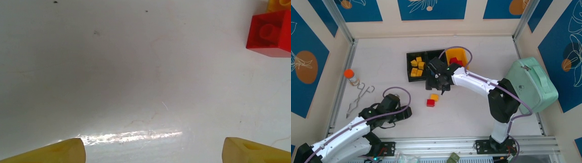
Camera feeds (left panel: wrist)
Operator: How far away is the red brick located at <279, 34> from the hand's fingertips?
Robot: Roughly 14.1 cm.
